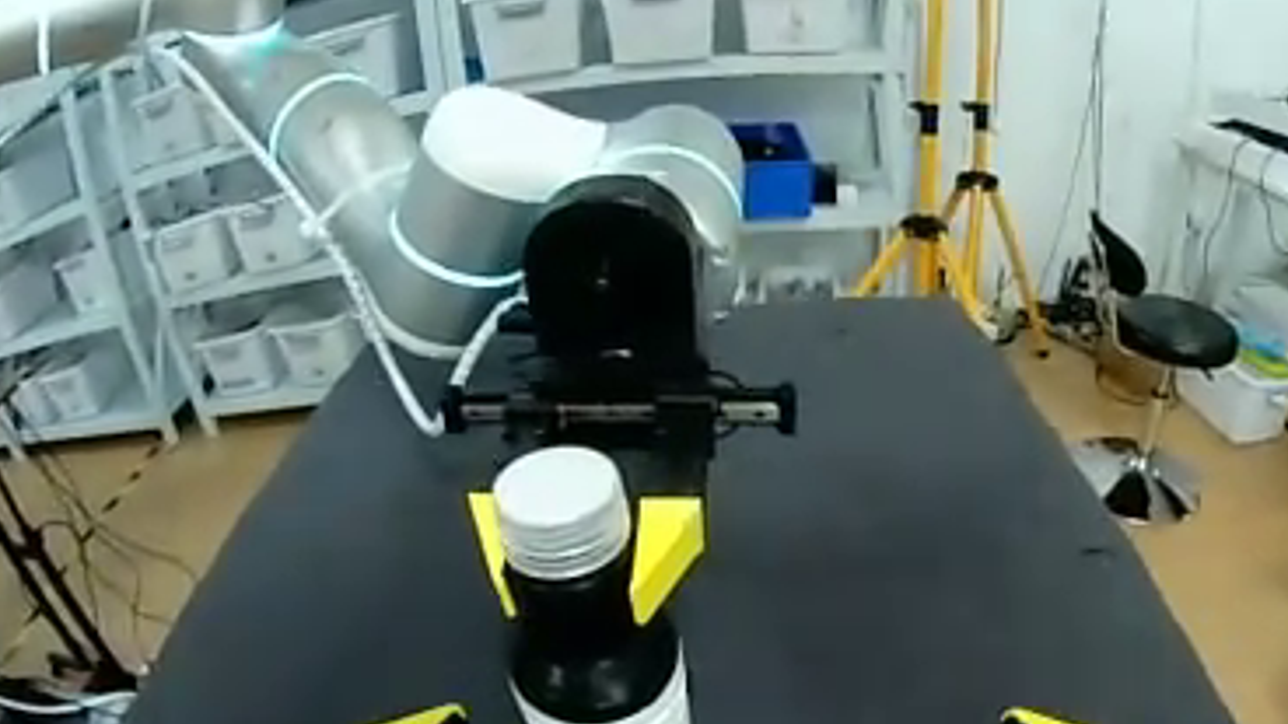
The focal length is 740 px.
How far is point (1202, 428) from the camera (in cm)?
196.9
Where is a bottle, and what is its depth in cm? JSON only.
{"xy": [596, 673], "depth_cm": 22.5}
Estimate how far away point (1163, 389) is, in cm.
162.7
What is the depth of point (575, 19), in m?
1.48
